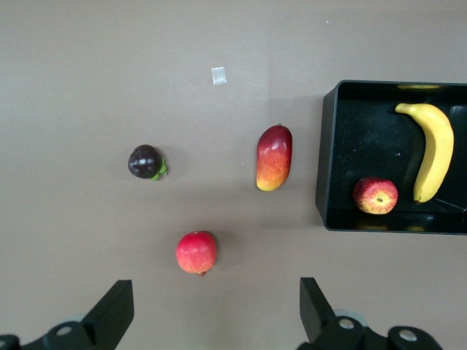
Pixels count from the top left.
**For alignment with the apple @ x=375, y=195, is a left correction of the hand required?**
Nope

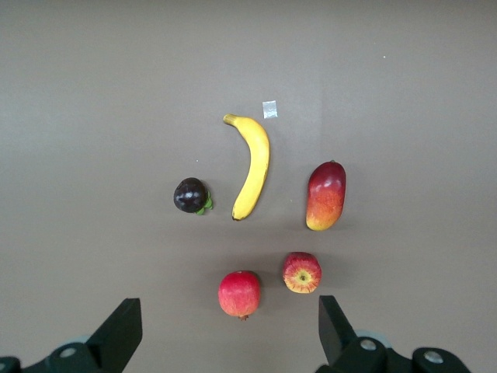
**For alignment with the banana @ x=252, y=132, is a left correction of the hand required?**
Nope

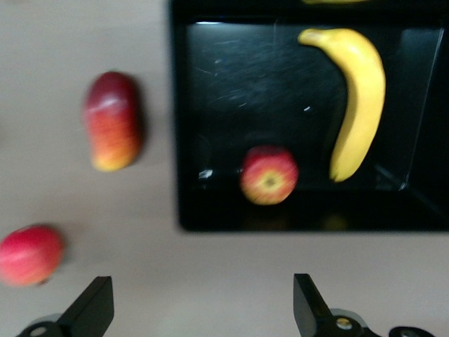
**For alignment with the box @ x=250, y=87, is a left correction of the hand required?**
Nope

